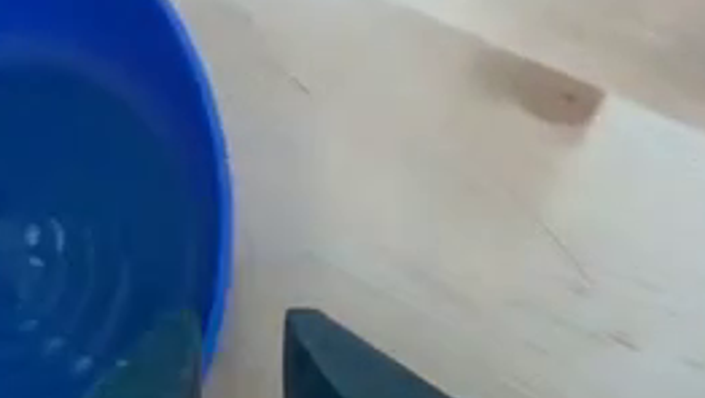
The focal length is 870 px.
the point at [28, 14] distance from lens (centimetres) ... 15.1
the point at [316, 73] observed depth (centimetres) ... 16.4
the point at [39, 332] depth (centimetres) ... 15.3
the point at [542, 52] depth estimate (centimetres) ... 16.0
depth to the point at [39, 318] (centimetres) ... 15.4
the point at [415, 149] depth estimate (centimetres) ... 15.9
